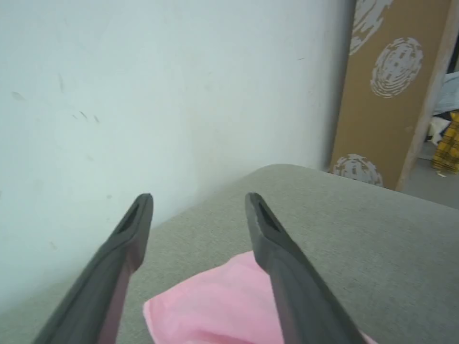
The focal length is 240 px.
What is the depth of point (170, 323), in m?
0.24
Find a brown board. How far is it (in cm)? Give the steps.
Location: (386, 95)
Opposite edges: (346, 72), (436, 96)
Size in pixels = √((436 − 346)² + (96 − 72)²) = 93 px
True size ≈ 28.5 cm
Depth = focal length × true size / size in pixels = 240 × 28.5 / 93 = 73.5 cm
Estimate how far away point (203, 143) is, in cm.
59.6
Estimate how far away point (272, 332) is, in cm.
22.0
